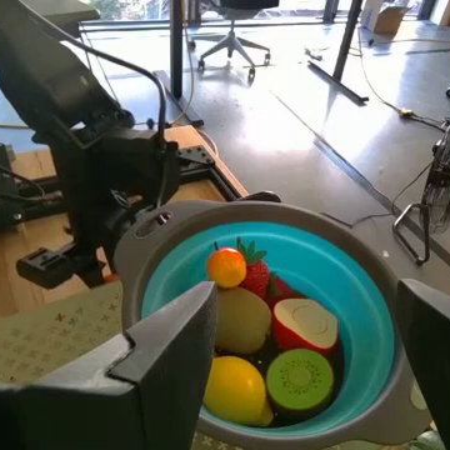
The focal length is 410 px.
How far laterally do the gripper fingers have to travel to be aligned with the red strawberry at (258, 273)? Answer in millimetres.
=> left: 25 millimetres
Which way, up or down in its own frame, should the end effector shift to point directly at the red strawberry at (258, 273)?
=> down
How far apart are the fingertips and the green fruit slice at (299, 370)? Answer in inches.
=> 7.7 inches
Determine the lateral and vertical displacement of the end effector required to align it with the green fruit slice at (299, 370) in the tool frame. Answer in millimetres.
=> right: 6 millimetres, down: 140 millimetres
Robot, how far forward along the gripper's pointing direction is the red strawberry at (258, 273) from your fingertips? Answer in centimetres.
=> 20.1 centimetres
